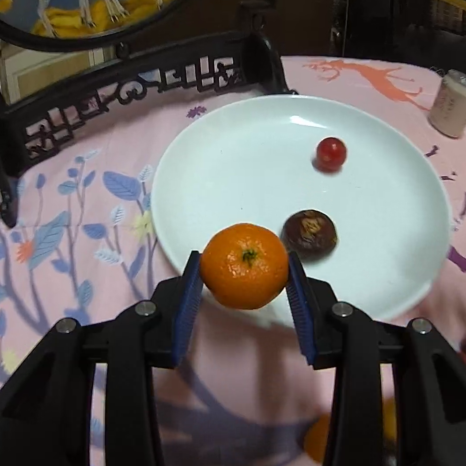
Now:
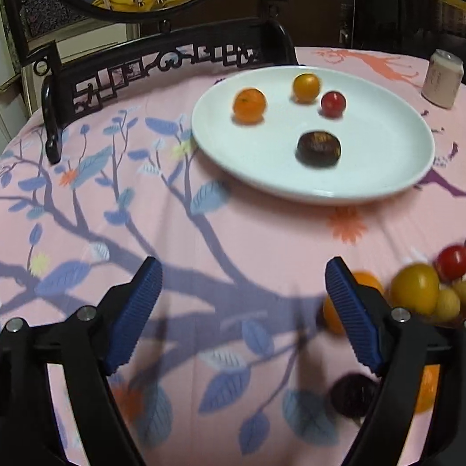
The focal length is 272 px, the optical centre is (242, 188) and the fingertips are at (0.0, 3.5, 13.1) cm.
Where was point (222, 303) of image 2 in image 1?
[199, 431]
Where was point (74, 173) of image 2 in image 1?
[31, 246]
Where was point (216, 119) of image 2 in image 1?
[186, 181]
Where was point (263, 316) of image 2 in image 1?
[242, 444]
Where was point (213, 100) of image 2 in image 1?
[183, 153]
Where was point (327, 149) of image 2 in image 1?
[320, 244]
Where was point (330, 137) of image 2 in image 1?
[323, 222]
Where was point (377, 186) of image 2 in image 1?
[380, 281]
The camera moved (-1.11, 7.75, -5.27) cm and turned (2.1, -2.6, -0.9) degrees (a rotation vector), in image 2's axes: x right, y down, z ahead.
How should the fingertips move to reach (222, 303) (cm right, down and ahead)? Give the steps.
Match in image 1: (199, 431)
Lens distortion: too large to triangulate
Depth ≈ 16.1 cm
Right of the camera ≈ -1.3 cm
Down from the camera ≈ 7.3 cm
Offset = (right, down, depth) - fingertips = (-1.3, 7.3, 16.1) - (0.0, 3.5, 13.1) = (-1.3, 3.8, 3.0) cm
Would the fingertips close on that exact spot? no
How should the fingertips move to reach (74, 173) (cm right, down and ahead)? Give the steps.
Match in image 1: (31, 246)
Lens distortion: too large to triangulate
Depth ≈ 25.9 cm
Right of the camera ≈ -18.5 cm
Down from the camera ≈ -1.6 cm
Offset = (right, down, depth) - fingertips = (-18.5, -1.6, 25.9) - (0.0, 3.5, 13.1) = (-18.5, -5.1, 12.8) cm
Would the fingertips close on that exact spot? no
